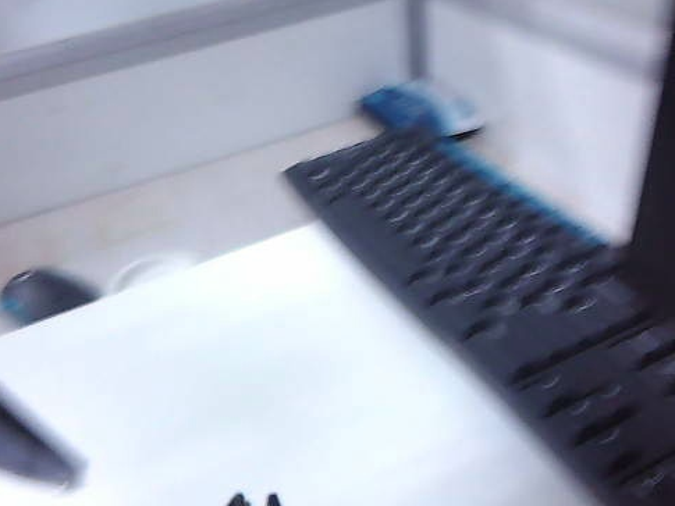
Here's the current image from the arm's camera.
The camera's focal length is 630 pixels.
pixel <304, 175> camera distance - 52.7 cm
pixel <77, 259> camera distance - 58.0 cm
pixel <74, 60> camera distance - 59.7 cm
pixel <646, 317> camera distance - 35.2 cm
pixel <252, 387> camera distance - 37.7 cm
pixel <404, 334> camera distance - 39.8 cm
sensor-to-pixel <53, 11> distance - 57.5 cm
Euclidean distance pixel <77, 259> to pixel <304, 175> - 23.1 cm
